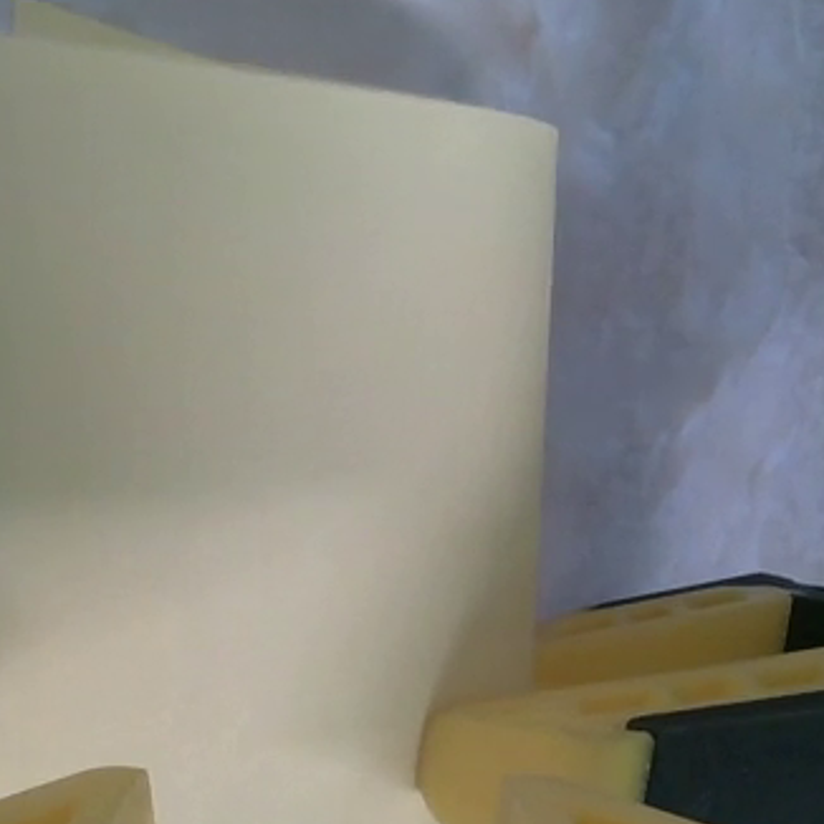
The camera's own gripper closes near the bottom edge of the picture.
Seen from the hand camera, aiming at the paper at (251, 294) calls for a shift up.
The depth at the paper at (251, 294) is 5.1 inches.
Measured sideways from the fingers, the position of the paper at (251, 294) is 0.4 inches to the left.
